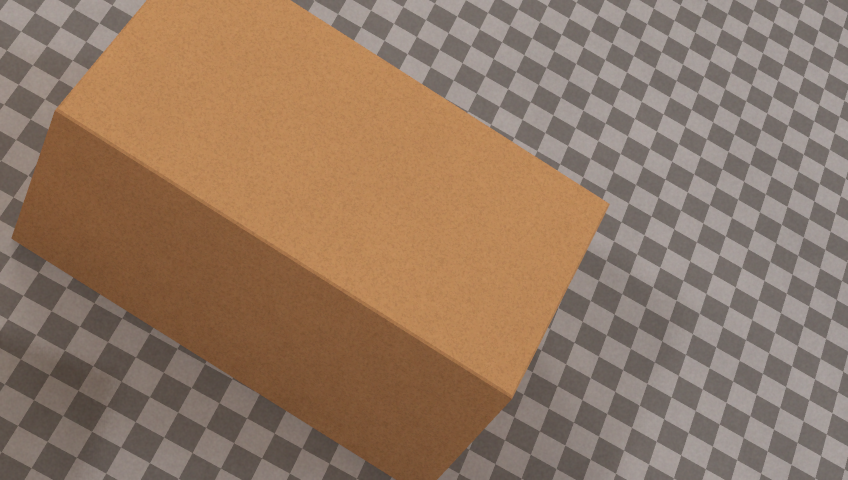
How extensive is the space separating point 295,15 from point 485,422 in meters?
0.170

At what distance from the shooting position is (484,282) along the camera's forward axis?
63.3 cm

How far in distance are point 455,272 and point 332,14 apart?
0.673 feet

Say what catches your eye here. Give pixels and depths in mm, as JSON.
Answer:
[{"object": "box", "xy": [309, 224], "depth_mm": 618}]

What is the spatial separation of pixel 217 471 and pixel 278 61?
15.5cm

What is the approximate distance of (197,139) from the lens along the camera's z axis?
61.9 cm

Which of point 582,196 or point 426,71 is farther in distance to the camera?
point 426,71

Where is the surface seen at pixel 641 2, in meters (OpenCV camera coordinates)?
(0.108, -0.118, 0.870)

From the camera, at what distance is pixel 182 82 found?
62.9cm

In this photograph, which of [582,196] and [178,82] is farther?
[582,196]

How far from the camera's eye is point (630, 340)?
29.91 inches

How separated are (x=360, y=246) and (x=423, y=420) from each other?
0.072 metres

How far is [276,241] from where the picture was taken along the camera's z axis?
609 mm

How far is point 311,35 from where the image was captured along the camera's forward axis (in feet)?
2.173

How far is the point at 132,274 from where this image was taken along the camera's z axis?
0.657 metres

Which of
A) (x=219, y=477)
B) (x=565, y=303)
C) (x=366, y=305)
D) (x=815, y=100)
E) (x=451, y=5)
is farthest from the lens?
(x=815, y=100)

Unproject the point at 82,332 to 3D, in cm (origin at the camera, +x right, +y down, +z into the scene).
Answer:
(-13.0, 3.5, 66.6)

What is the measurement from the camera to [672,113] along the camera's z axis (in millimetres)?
839
